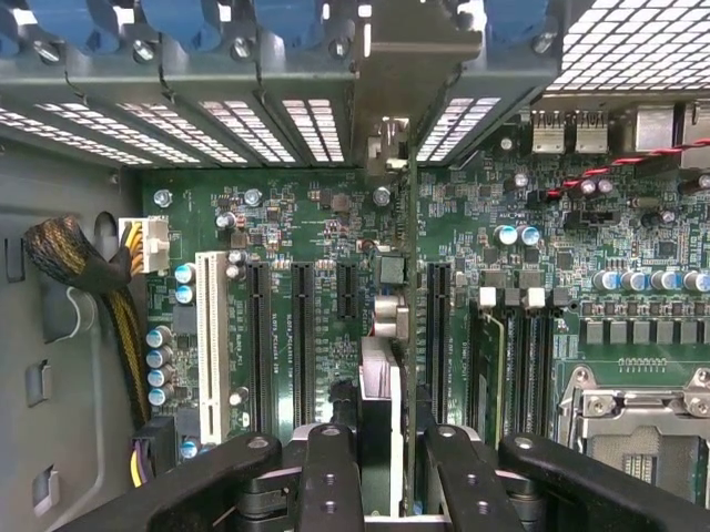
At which pixel can you see the processor socket, and how far away, in mm?
(643, 427), 198 mm
Distance of the green motherboard at (298, 223) from the lens, in mm?
Its depth is about 199 mm.
Distance of pixel (546, 126) relative to pixel (127, 89), in mm?
Best guess: 155 mm.
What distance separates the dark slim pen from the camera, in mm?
This image doesn't seem to have a dark slim pen in it.
Locate the gpu with one point.
(383, 366)
Does pixel (698, 111) appear closer to the camera than pixel (453, 69) in this picture? (yes/no)
No
